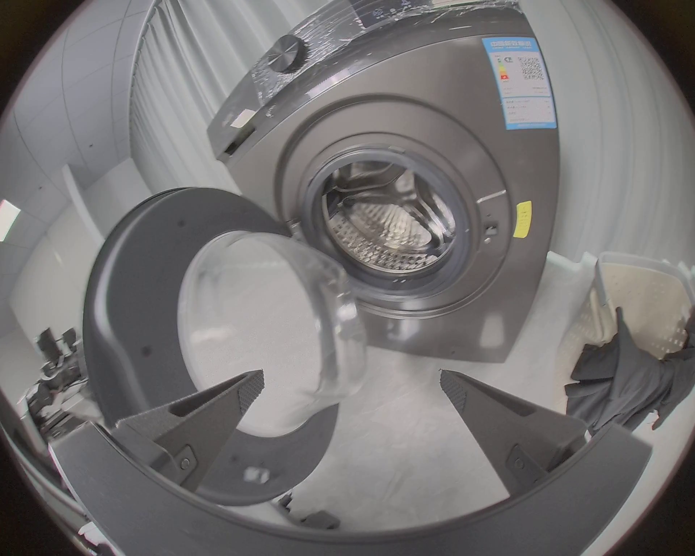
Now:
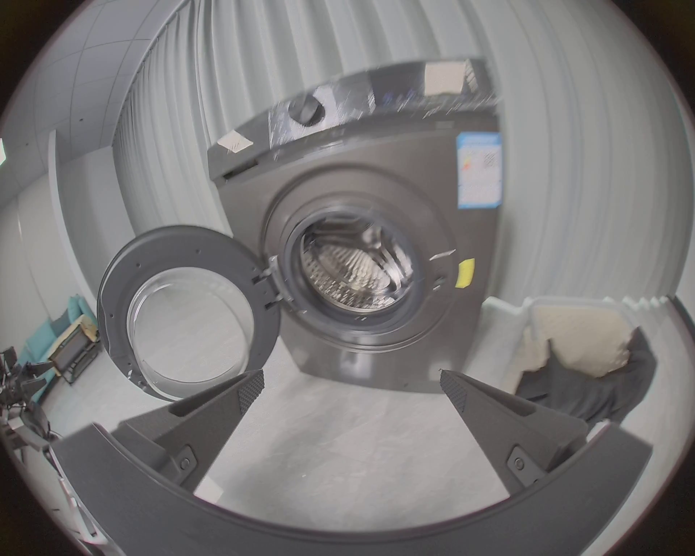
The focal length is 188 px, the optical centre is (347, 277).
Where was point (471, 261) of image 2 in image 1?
[528, 204]
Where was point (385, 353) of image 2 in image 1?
[431, 318]
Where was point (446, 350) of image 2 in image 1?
[499, 315]
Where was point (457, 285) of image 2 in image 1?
[515, 234]
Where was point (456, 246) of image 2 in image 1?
[507, 185]
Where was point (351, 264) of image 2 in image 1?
[387, 221]
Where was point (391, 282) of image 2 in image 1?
[433, 237]
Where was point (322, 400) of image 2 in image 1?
[366, 368]
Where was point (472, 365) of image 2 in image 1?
[528, 332]
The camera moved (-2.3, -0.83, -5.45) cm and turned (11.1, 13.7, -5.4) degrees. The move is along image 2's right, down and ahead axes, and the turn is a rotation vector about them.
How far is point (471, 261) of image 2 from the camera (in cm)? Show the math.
Same point in image 1: (528, 204)
Lens distortion: too large to triangulate
Estimated depth ≈ 30.1 cm
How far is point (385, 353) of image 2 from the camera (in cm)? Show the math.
Same point in image 1: (431, 318)
Lens distortion: small
Corrected for the turn = (431, 318) rotated by (-11.1, -13.7, 5.4) degrees = (379, 360)
Disparity in y = 360 - 353 = 7 px, too small to triangulate
Estimated depth ≈ 49.0 cm
